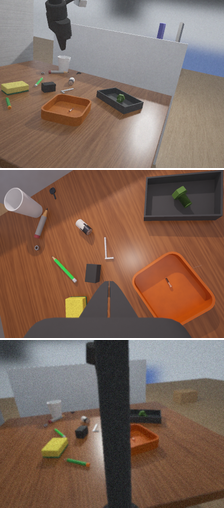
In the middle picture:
Let me know the depth of the bolt located at (168, 282). In millimeters, please. Number only.
321
Find the distance between the sponge located at (75, 306) and the pencil located at (64, 270). In millimeters, please. Number only.
117
At what distance from the camera does the tray located at (176, 297) appear in millimeters? Number only.
319
How far does the camera sit from the hex key located at (106, 250) in millimeters? Number only.
374
What's the distance to the pencil located at (64, 270) from the camera position in millimeters? Number only.
398
